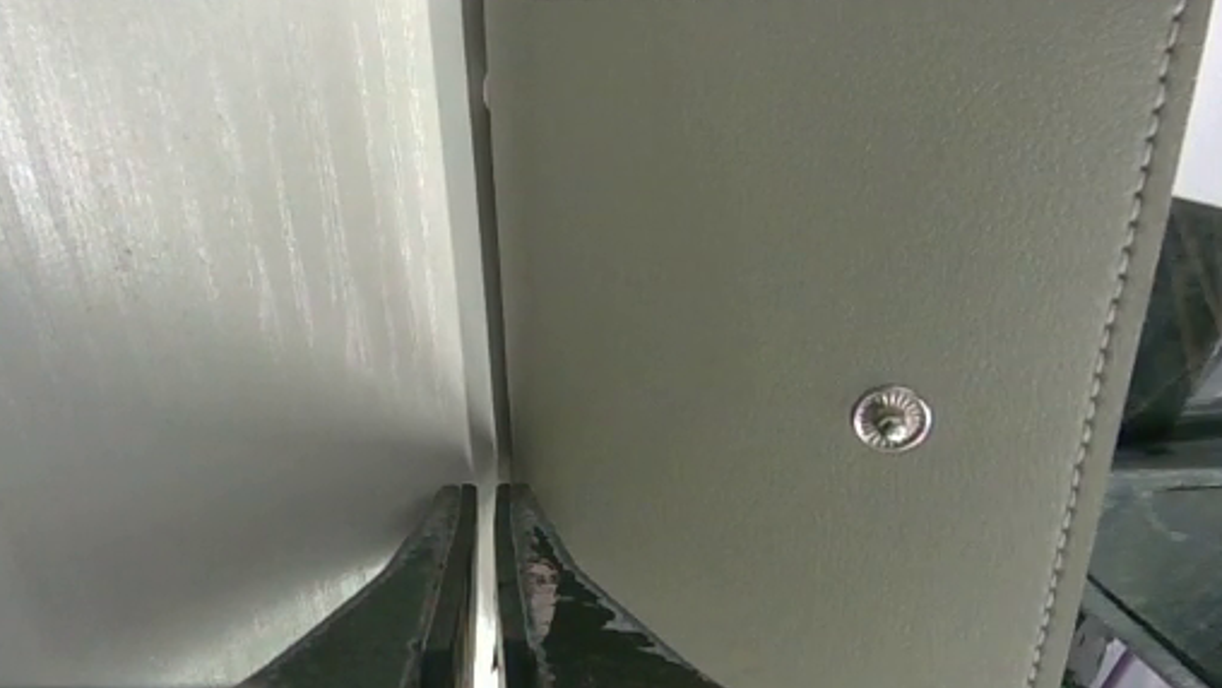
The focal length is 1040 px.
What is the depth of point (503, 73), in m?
0.123
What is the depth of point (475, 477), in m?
0.150
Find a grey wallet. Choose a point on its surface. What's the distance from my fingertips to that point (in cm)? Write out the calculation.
Where the fingertips would meet: at (481, 501), depth ≈ 14.9 cm
Grey wallet: at (835, 145), depth ≈ 11.0 cm
Ahead = object depth - fingertip depth = 11.0 - 14.9 = -3.9 cm
Right of the fingertips ≈ 3.8 cm
Down from the fingertips ≈ -4.3 cm
Distance = sqrt(ahead^2 + right^2 + down^2) = sqrt((-3.9)^2 + 3.8^2 + (-4.3)^2) = 6.9 cm
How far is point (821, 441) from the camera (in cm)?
12.6
